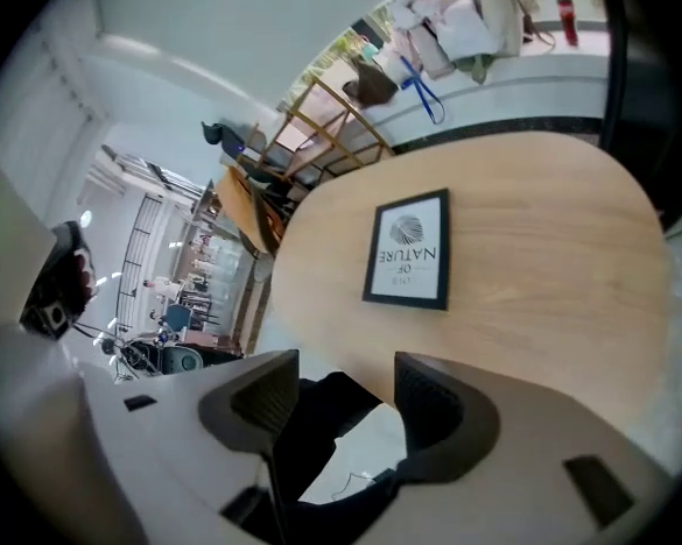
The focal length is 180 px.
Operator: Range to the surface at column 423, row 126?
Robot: 27.9 inches
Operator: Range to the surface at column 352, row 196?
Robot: 17.9 inches
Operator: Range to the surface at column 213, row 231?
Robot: 100.4 inches
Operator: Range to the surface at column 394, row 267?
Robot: 11.8 inches
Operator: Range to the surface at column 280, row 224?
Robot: 37.1 inches
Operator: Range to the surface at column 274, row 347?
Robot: 63.0 inches
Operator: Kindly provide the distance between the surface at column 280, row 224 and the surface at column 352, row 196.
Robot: 24.2 inches
